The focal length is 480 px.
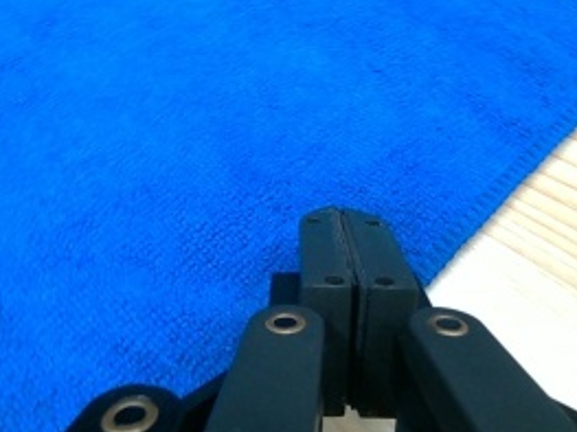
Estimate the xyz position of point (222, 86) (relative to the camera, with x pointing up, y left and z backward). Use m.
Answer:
(0.039, 0.020, -0.145)

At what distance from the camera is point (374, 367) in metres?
0.076

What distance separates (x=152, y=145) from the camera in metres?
0.130

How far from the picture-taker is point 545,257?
0.116 metres

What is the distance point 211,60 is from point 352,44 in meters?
0.044

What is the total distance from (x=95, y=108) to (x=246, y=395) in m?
0.114

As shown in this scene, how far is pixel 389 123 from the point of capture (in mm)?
128

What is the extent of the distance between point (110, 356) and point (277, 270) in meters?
0.037

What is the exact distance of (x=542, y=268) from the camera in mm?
114

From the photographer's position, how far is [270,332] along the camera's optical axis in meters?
0.067

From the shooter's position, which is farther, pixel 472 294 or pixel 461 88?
pixel 461 88

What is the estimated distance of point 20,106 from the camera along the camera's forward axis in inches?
5.75

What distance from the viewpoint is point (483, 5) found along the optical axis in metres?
0.157

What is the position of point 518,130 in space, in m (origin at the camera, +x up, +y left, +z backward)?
(0.022, -0.059, -0.122)

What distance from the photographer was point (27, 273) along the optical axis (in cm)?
10.5

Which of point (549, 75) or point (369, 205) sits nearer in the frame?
point (369, 205)

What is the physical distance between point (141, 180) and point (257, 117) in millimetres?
37

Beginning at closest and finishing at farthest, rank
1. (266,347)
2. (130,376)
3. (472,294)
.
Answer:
(266,347) < (130,376) < (472,294)

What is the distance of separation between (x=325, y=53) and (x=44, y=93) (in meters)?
0.087

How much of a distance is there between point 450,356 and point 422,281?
0.125 feet

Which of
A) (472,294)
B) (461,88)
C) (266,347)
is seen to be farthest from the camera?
(461,88)

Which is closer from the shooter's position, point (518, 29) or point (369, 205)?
point (369, 205)

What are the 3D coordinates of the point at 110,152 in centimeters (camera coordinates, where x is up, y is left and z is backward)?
(1.7, 4.8, -12.9)
